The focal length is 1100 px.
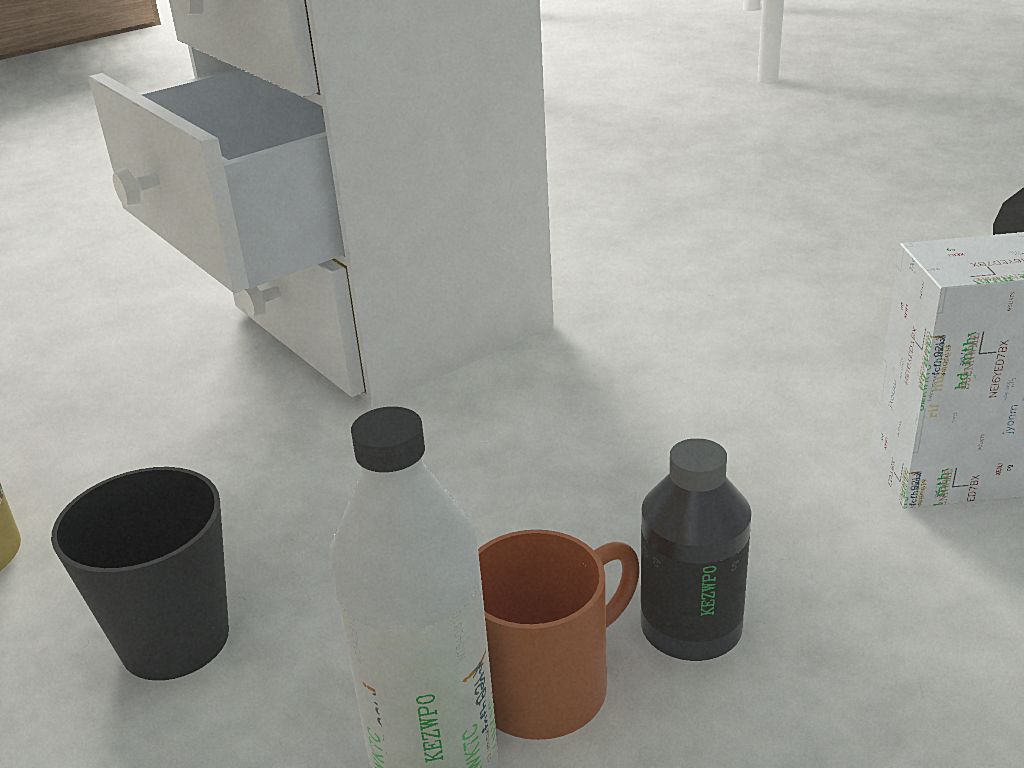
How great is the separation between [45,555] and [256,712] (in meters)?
0.221

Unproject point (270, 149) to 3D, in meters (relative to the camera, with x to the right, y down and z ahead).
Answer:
(-0.163, -0.158, 0.741)

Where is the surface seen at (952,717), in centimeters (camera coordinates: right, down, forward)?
(23.2, 17.6, 58.0)

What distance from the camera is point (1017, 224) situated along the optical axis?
0.835 metres

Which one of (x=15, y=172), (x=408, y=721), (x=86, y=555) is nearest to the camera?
(x=408, y=721)

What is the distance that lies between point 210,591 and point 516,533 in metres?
0.177

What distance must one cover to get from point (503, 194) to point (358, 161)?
13.8cm

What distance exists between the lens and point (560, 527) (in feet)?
2.389

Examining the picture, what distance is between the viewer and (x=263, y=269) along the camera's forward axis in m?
0.769

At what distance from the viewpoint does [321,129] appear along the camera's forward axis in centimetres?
97.3

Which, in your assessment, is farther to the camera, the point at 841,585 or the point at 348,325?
the point at 348,325

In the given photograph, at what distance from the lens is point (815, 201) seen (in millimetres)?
1145

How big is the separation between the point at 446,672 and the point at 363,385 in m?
0.395

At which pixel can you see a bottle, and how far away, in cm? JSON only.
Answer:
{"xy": [694, 555], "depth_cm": 58.1}

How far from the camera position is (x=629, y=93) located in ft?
4.838

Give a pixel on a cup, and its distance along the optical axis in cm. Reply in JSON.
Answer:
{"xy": [159, 596], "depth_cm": 59.0}

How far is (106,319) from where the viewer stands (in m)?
1.014

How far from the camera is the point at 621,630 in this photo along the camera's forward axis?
0.647m

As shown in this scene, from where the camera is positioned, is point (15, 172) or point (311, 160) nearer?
point (311, 160)
